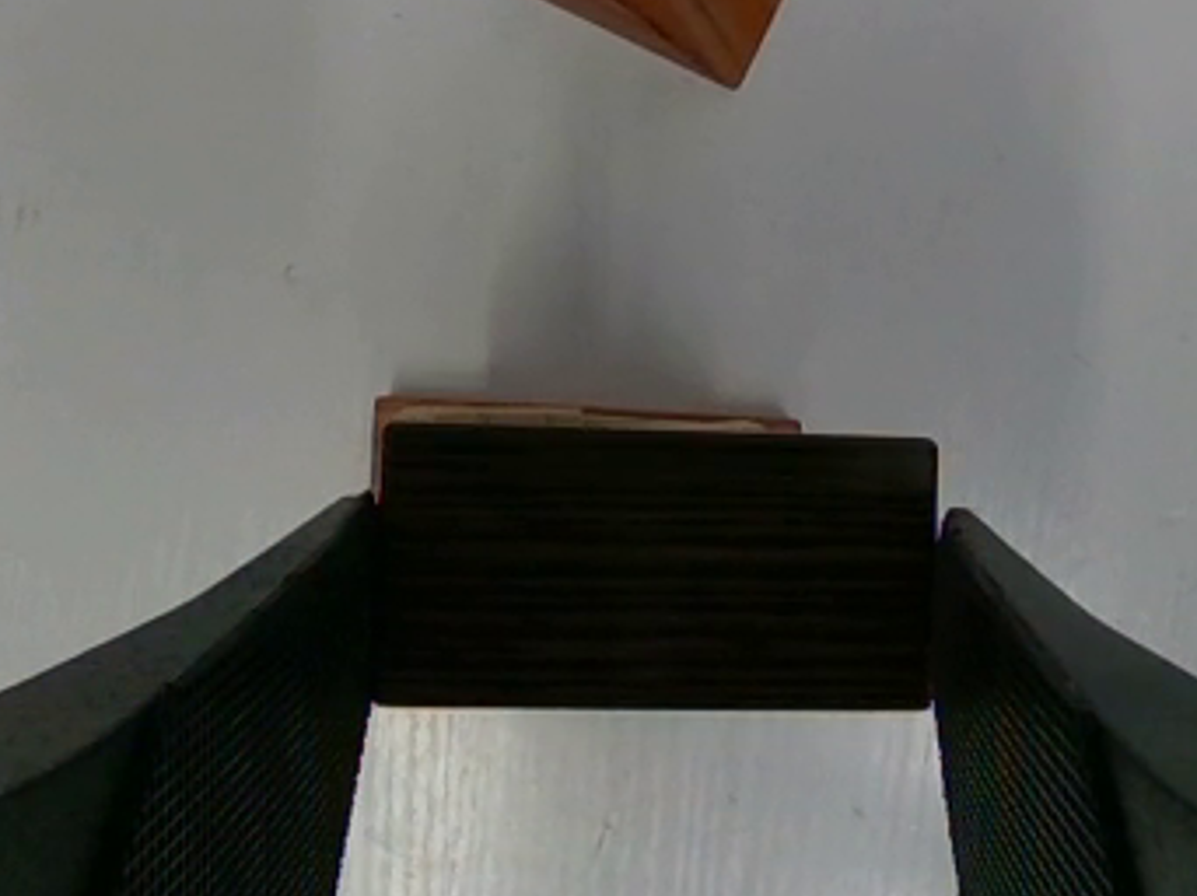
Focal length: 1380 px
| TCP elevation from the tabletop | 15 cm. |
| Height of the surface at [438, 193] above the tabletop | 0 cm. |
